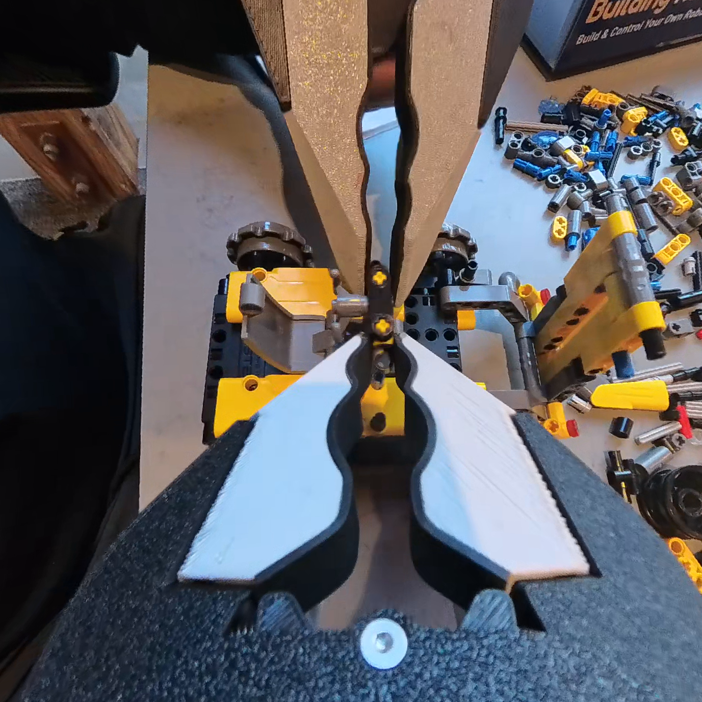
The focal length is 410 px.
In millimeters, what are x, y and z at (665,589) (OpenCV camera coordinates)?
(48, 36, 55)

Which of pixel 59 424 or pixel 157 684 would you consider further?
pixel 59 424

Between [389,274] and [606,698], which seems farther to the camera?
[389,274]

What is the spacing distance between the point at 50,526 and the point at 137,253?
0.215 metres

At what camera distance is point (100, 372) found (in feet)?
0.881

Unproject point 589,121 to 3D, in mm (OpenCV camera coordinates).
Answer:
(151, -143, 256)

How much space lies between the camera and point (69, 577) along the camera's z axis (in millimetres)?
234

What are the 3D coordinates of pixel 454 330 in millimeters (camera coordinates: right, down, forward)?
(46, -8, 175)

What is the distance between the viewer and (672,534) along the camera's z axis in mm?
157

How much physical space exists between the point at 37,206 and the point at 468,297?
128.4cm

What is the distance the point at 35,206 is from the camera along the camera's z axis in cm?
111.7

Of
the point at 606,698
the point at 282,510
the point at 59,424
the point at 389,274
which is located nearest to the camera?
the point at 606,698

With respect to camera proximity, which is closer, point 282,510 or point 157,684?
point 157,684

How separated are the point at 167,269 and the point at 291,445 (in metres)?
0.174

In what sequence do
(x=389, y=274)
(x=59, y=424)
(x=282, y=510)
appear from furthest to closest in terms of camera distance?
(x=59, y=424) > (x=389, y=274) > (x=282, y=510)

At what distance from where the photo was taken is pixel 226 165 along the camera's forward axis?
0.256 metres

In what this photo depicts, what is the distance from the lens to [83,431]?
24.5 cm

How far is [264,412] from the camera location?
0.327 ft

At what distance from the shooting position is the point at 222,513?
7.3 cm

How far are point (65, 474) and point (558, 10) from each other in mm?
391

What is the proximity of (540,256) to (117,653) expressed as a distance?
0.240 meters

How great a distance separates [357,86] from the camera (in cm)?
13.3

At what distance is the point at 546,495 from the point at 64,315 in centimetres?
28.3
